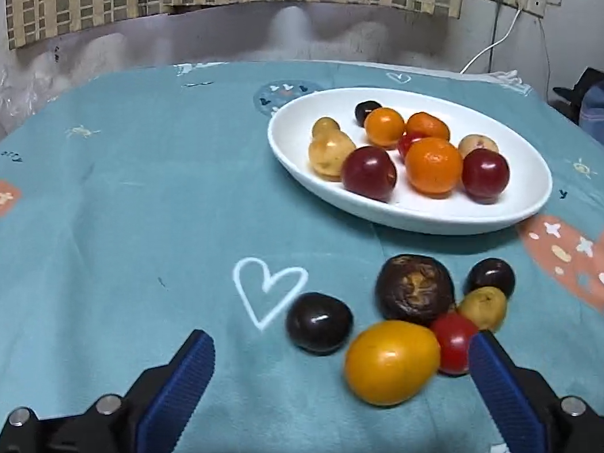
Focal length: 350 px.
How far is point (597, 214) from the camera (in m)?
0.281
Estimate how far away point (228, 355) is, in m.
0.159
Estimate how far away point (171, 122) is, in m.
0.346
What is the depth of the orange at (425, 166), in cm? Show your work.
True size ≈ 4.4 cm
Edges: (405, 166), (462, 166)
Apparent size = 462 - 405 = 57 px
Distance = focal length · true size / apparent size = 350 · 4.4 / 57 = 27.0 cm
